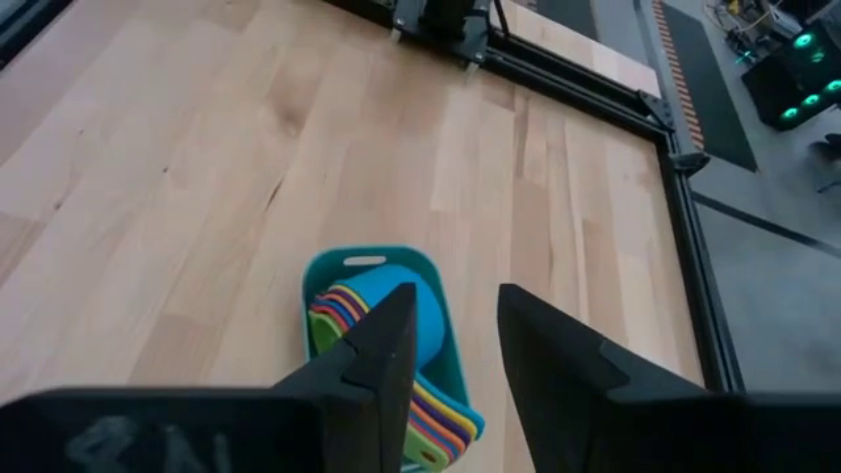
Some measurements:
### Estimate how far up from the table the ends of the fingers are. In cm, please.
about 24.5 cm

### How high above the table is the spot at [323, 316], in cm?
about 5.5 cm

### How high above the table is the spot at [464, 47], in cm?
about 2.3 cm

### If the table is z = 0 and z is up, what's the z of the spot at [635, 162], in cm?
about 0.0 cm

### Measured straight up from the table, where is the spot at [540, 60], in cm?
about 1.5 cm

